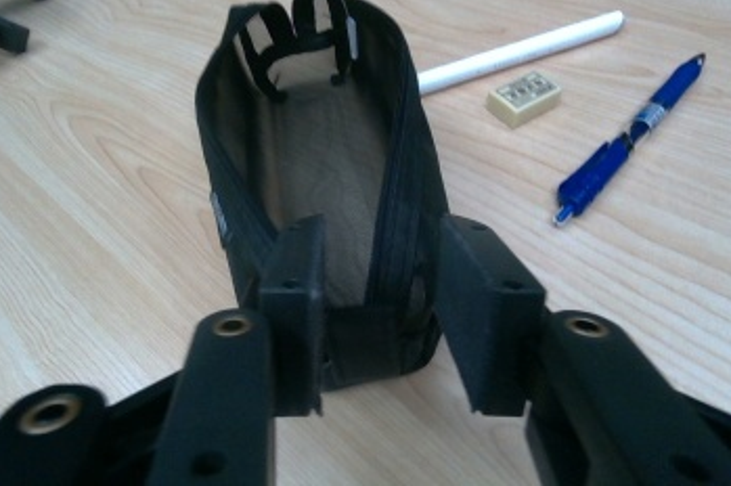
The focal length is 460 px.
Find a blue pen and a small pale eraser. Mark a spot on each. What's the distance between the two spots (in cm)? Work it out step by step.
Blue pen: at (585, 183), depth ≈ 21.1 cm
Small pale eraser: at (524, 99), depth ≈ 24.3 cm
Offset in the image plane ≈ 5.1 cm
Depth offset = 24.3 - 21.1 = 3.2 cm
Total distance = sqrt(offset in the image plane^2 + depth offset^2) = sqrt(5.1^2 + 3.2^2) = 6.0 cm
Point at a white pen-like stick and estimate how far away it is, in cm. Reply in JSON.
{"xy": [554, 40], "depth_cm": 27.4}
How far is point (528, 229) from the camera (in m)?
0.211
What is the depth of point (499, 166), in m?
0.235
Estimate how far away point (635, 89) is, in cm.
25.4
